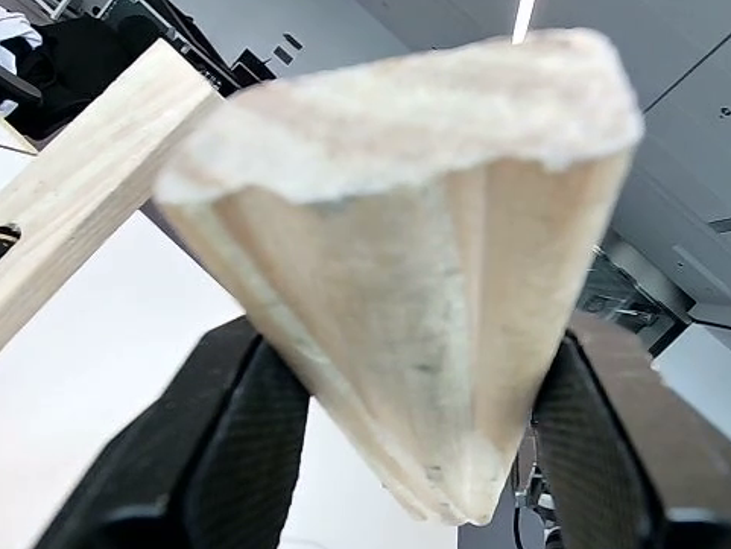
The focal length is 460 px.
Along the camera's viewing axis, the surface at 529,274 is 5.9 cm out.
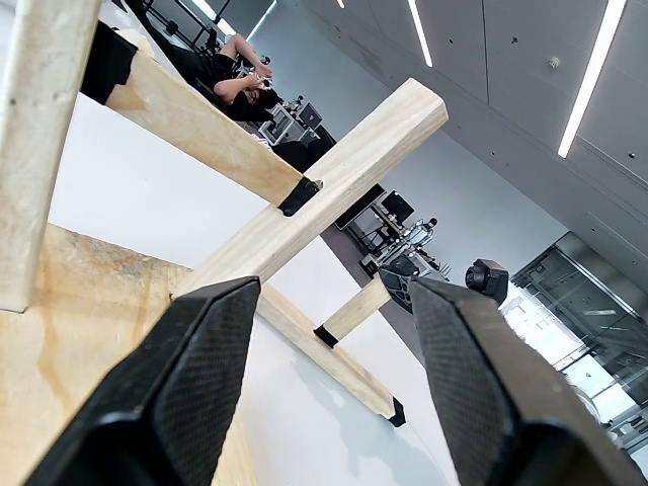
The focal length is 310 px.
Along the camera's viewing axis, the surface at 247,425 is 20.3 cm out.
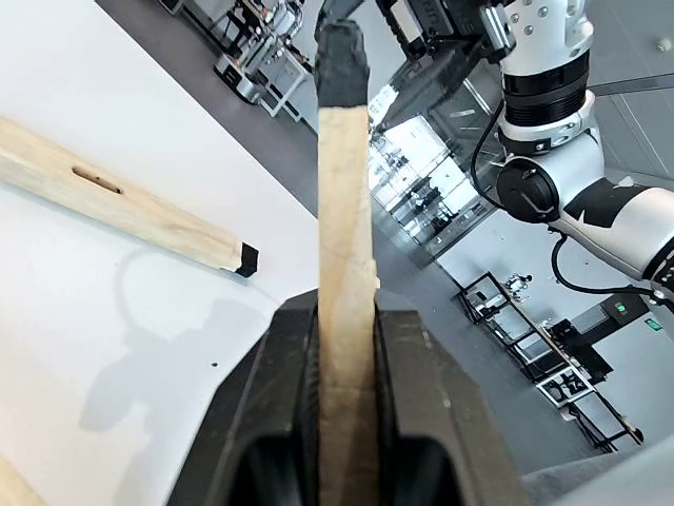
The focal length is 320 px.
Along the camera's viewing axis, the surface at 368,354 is 7.1 cm out.
